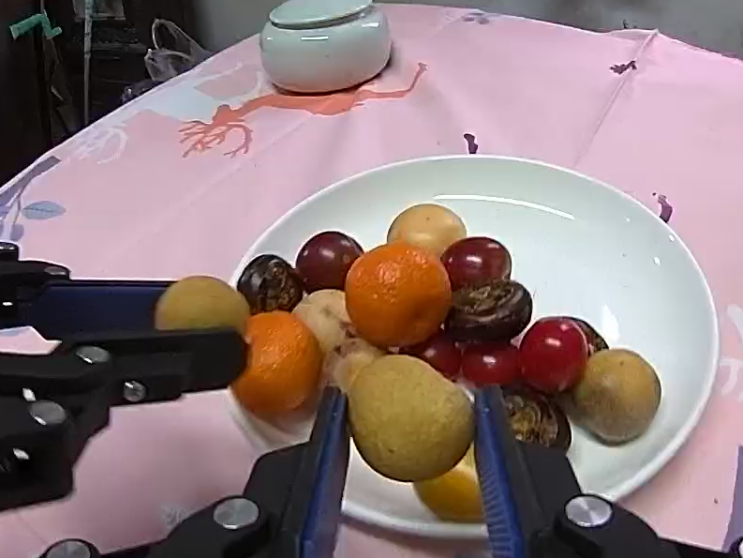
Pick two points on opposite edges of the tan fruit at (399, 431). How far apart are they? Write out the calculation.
Actual size ~ 2.4 cm
Edge pixels: (374, 470), (438, 373)
Size in pixels = sqrt((438 - 374)**2 + (470 - 373)**2) = 116 px
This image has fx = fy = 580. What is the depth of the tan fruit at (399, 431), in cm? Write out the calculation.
Distance from the camera = focal length * actual size / size in pixels = 580 * 2.4 / 116 = 12.0 cm
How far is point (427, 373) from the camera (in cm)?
12.0
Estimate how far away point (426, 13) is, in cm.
72.3
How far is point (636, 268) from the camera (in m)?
0.316
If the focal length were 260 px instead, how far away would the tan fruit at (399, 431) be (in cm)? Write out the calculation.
Distance from the camera = focal length * actual size / size in pixels = 260 * 2.4 / 116 = 5.4 cm
